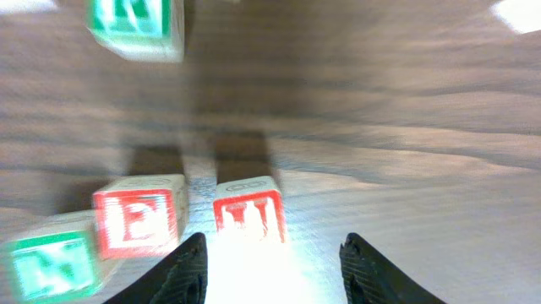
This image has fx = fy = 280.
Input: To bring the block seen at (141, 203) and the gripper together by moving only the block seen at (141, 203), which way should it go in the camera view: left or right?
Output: Right.
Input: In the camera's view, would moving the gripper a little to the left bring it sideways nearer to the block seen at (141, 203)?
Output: Yes.
